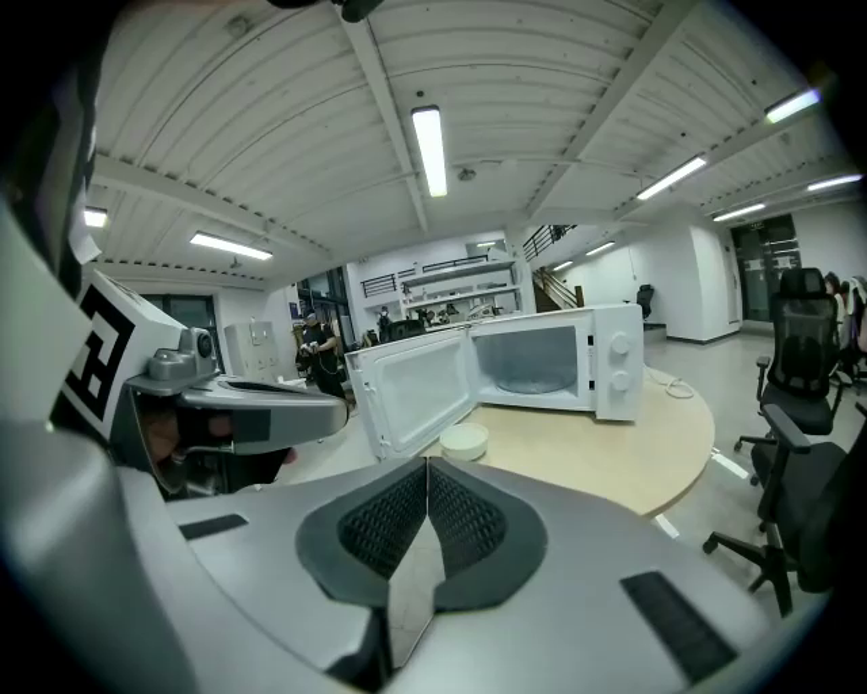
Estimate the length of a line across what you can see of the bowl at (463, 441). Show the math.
Physical size: about 9.6 cm
Edges: (439, 442), (487, 442)
Size in pixels = 487 - 439 = 48 px
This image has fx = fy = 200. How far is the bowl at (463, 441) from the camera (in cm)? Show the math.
Depth = focal length * physical size / size in pixels = 200 * 9.6 / 48 = 40.0 cm
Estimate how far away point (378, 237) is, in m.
3.451
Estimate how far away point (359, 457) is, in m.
1.749
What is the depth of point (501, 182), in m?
2.299
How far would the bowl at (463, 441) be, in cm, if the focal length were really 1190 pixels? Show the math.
Depth = focal length * physical size / size in pixels = 1190 * 9.6 / 48 = 238.0 cm
